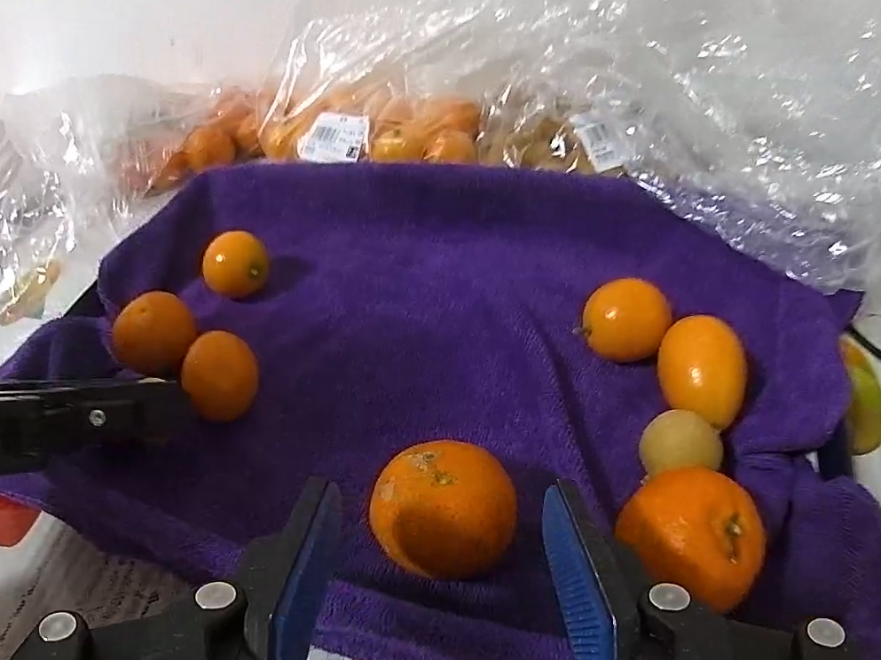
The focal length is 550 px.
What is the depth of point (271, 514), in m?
0.176
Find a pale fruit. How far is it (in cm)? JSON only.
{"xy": [682, 442], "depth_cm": 15.0}
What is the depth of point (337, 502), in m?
0.110
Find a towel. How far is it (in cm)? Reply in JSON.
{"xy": [432, 300], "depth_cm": 24.2}
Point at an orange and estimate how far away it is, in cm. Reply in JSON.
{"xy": [443, 510], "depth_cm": 13.7}
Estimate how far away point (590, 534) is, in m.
0.095
